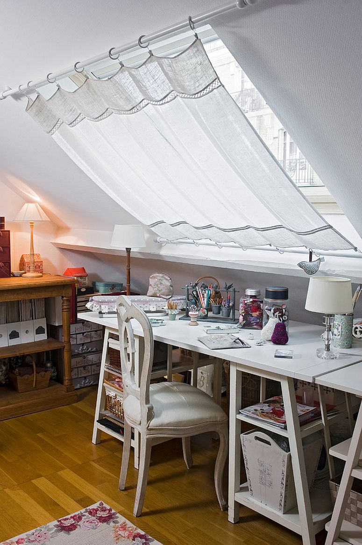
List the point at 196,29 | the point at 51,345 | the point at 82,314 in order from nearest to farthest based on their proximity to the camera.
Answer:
the point at 196,29 < the point at 82,314 < the point at 51,345

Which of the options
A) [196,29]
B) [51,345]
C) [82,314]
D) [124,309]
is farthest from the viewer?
[51,345]

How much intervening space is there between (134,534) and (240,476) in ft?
2.32

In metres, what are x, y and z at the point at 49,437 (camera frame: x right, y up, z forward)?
(-0.76, -0.95, 3.16)

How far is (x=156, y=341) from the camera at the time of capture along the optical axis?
9.69ft

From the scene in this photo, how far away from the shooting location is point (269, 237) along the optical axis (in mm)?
2629

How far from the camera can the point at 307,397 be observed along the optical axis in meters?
3.38

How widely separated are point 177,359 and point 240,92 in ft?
4.83

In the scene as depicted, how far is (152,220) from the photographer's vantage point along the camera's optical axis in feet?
10.7

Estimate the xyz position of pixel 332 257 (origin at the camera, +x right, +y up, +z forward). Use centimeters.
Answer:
(71, 7, 258)

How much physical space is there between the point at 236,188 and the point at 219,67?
0.53 m

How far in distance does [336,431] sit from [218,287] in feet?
3.25

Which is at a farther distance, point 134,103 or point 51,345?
point 51,345

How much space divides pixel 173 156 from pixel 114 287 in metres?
1.65

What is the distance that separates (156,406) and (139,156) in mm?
1261

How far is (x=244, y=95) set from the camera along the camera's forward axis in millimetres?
2393

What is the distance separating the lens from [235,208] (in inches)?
103

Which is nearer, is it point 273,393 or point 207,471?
point 207,471

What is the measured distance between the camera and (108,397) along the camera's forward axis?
3.08 metres

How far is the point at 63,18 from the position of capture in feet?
7.00

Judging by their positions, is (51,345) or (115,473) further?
(51,345)

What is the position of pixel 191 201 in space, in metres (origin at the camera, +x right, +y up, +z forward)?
(0.05, 0.36, 2.78)

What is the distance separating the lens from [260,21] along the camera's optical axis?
5.63 feet
